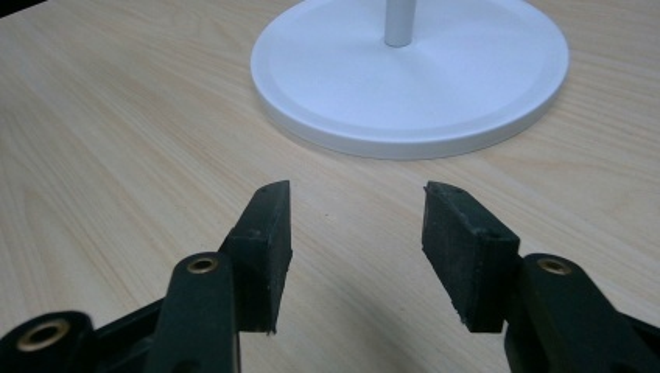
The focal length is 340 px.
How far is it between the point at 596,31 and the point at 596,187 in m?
0.150

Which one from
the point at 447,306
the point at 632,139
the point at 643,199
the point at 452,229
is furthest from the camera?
the point at 632,139

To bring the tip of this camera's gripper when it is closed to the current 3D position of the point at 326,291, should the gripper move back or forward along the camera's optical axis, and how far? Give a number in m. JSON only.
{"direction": "forward", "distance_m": 0.027}

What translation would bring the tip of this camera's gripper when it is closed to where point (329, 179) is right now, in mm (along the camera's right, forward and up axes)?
(-9, 64, 10)

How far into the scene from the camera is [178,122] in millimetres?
220

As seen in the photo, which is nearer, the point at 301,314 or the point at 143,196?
the point at 301,314

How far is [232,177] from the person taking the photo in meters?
0.184

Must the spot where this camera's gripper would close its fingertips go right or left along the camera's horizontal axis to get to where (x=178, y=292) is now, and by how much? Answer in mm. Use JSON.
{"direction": "left", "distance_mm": 35}

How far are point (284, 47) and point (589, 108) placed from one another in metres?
0.196

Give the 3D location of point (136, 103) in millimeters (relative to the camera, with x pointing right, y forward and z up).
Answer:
(-137, 238, 59)

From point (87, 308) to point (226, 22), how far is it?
0.259m

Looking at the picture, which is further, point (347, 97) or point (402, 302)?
point (347, 97)

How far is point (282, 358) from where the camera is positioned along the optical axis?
0.125m

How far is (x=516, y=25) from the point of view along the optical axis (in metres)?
0.231

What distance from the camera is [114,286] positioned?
0.150 m

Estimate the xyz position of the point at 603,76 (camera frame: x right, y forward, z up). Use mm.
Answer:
(168, 206, 67)

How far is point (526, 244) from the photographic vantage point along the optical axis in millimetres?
143

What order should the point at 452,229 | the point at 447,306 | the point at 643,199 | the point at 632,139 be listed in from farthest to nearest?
the point at 632,139 → the point at 643,199 → the point at 447,306 → the point at 452,229

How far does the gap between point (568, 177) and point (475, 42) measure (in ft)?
0.370

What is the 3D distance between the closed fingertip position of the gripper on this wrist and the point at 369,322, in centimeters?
5.0

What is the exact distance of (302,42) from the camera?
247 mm

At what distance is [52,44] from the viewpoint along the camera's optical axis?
1.028 feet

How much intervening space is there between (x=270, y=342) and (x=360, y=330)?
0.035m

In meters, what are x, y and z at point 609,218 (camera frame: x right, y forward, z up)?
(0.122, 0.147, -0.014)

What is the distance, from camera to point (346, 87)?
0.683 feet

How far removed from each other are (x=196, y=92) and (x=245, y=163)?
8.7 cm

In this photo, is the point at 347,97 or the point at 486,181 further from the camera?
the point at 347,97
